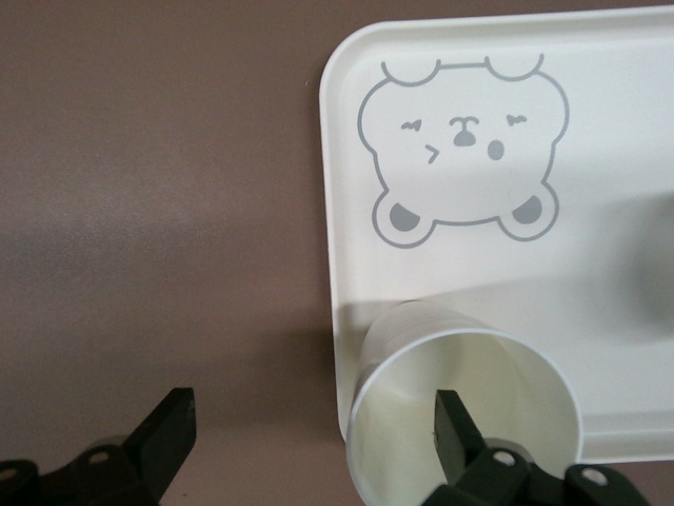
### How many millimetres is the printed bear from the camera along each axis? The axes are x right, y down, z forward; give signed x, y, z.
(60, -58, 200)

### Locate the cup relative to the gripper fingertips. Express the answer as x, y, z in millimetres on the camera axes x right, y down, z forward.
(38, 26, 35)

